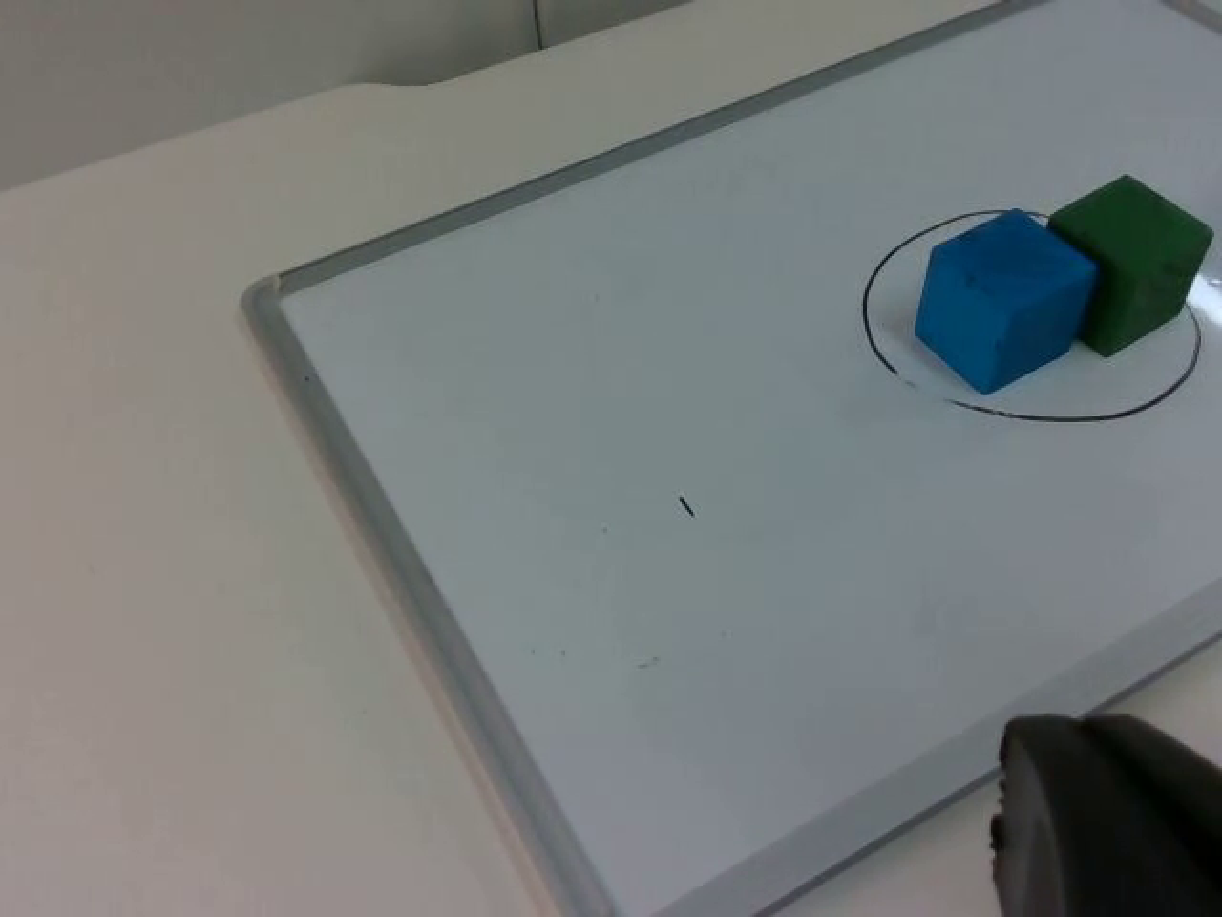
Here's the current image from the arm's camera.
Q1. how wide would u say the blue cube near (1007, 287) is
In millimetres, please. A rough figure will do.
A1. 76

